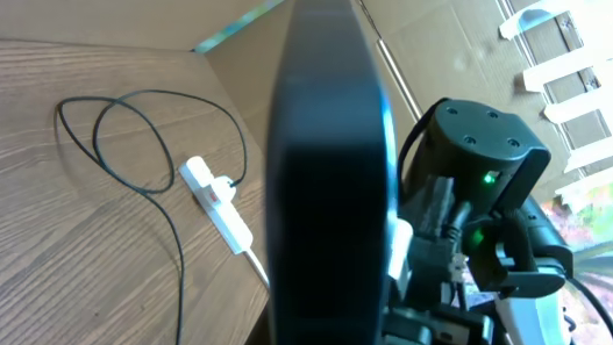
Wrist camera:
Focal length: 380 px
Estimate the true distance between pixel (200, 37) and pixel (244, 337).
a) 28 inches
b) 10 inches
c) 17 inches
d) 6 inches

a

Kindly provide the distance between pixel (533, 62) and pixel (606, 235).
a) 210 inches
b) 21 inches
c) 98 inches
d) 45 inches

b

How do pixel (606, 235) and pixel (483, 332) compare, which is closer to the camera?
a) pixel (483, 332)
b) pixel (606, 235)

a

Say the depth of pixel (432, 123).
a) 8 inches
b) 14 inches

a

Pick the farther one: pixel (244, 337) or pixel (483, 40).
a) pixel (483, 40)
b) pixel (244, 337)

a

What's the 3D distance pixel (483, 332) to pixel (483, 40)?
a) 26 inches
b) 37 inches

b

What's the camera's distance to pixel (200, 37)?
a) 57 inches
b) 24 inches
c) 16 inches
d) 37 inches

d

